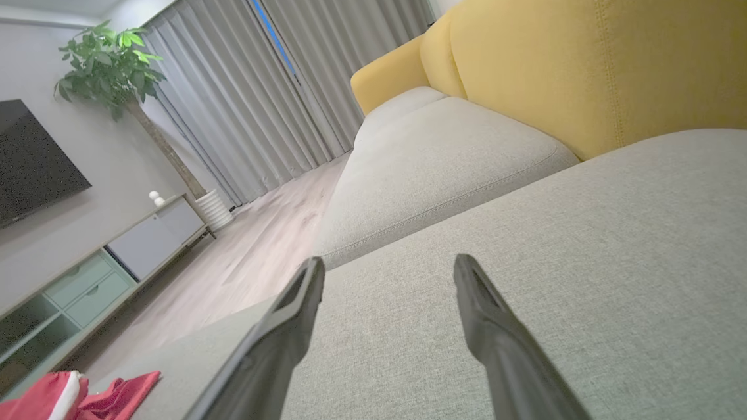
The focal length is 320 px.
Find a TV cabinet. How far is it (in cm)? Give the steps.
Location: (95, 267)
Edge pixels: (60, 272), (99, 326)
Size in pixels = sqrt((99 - 60)^2 + (326 - 272)^2) = 67 px
True size ≈ 36.4 cm
Distance = focal length * true size / size in pixels = 320 * 36.4 / 67 = 173.9 cm
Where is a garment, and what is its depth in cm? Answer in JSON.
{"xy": [54, 417], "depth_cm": 32.9}
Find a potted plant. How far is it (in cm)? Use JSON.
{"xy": [110, 62], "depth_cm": 251.2}
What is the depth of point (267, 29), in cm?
315.3
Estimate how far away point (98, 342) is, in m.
2.038
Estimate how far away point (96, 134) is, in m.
2.615
